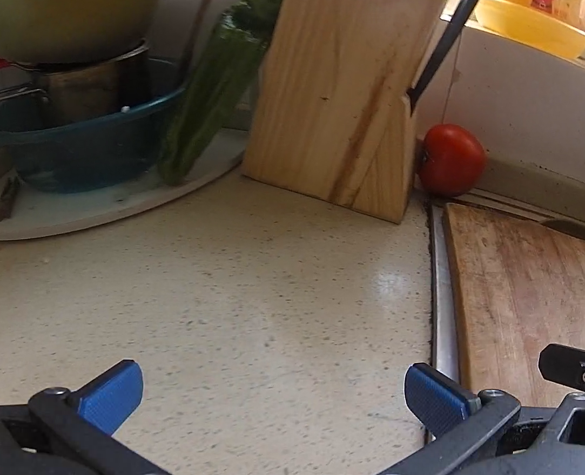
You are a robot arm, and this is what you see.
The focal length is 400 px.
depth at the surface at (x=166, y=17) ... 13.1 inches
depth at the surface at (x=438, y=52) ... 9.7 inches
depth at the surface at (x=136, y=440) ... 6.2 inches
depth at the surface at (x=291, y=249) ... 10.7 inches
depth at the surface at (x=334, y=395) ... 7.4 inches
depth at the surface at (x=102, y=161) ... 11.1 inches
